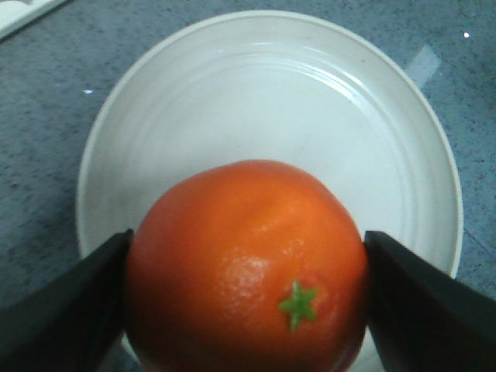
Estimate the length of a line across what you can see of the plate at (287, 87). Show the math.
Real size ≈ 19.0 cm
Opposite edges: (92, 128), (449, 147)
Size in pixels = √((449 − 92)² + (147 − 128)²) = 358 px
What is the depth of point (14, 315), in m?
0.07
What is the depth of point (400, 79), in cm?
22.3
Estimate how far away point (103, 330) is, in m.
0.09
